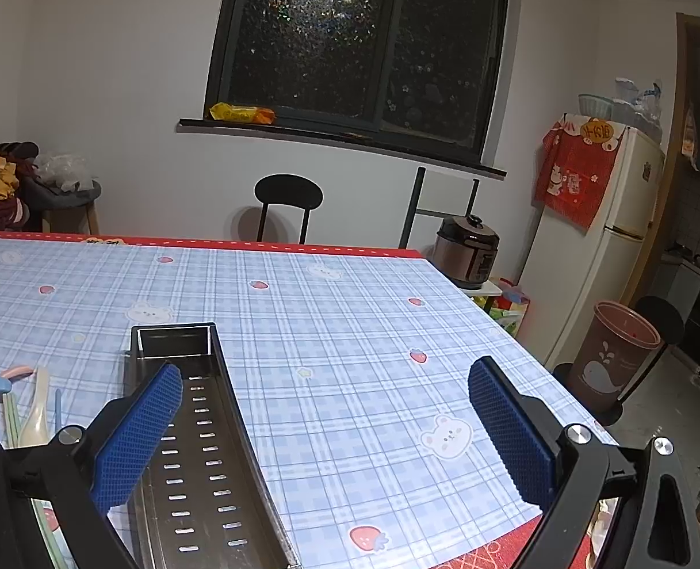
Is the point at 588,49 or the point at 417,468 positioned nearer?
the point at 417,468

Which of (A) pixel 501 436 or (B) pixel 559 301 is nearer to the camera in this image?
(A) pixel 501 436

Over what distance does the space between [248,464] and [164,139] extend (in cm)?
128.0

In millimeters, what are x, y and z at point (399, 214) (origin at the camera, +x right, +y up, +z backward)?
(233, 322, -1622)

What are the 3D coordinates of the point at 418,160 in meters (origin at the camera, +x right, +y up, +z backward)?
(0.319, 0.558, -1.528)

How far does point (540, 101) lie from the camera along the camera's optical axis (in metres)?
1.554

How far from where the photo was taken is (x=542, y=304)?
1746 millimetres

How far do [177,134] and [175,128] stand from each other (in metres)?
0.027

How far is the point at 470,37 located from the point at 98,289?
6.209 feet

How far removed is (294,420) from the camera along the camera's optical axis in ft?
1.092

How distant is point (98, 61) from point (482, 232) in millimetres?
1683

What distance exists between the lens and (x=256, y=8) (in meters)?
1.069

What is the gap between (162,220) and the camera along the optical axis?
1.262 m

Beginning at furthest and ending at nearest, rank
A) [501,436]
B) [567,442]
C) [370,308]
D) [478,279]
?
[478,279] > [370,308] > [501,436] > [567,442]

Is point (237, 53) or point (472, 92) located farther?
point (472, 92)

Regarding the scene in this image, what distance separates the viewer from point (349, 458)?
0.995 feet

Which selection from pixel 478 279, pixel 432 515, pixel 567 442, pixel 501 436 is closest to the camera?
pixel 567 442

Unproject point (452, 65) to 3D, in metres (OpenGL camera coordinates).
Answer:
(0.535, 1.076, -1.471)

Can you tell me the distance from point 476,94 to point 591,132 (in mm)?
649

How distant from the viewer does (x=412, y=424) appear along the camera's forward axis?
35.7cm

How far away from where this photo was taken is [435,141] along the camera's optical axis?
1.641m

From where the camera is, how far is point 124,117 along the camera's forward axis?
1.021 meters

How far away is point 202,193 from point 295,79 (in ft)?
2.009
